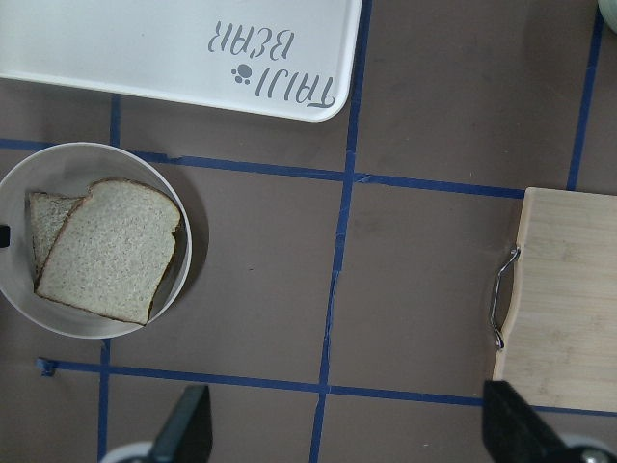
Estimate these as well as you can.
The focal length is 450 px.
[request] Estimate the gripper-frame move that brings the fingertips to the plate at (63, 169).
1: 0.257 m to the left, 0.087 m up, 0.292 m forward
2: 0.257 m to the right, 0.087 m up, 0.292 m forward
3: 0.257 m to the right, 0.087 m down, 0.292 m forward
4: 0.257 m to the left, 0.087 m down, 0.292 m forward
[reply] 1: 0.257 m to the left, 0.087 m up, 0.292 m forward
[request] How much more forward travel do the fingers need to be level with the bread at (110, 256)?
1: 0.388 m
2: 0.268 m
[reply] 2: 0.268 m
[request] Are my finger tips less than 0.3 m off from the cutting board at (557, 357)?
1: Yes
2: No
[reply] 2: No
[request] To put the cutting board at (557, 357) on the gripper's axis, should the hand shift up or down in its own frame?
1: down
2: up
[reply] 1: down
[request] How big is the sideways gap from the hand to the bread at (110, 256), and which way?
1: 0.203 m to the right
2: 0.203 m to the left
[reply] 2: 0.203 m to the left
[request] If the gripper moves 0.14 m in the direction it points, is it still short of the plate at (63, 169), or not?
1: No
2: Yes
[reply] 2: Yes
